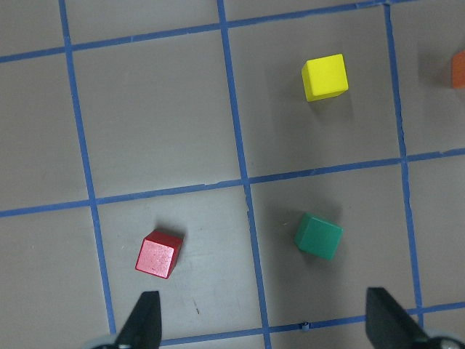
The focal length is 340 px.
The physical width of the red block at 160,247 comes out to 52 mm.
